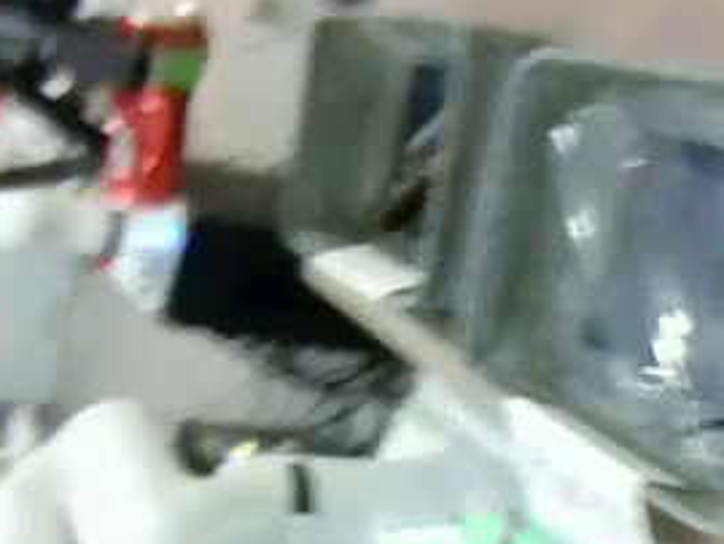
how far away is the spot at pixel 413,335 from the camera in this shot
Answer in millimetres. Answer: about 856 mm
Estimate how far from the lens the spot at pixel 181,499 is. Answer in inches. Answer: about 34.5 in
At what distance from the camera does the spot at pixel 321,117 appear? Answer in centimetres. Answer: about 94.7 cm
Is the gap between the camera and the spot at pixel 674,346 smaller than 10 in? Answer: no
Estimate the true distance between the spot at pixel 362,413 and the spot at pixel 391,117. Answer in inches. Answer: about 68.0 in
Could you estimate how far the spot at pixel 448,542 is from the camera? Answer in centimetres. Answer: about 97.6 cm
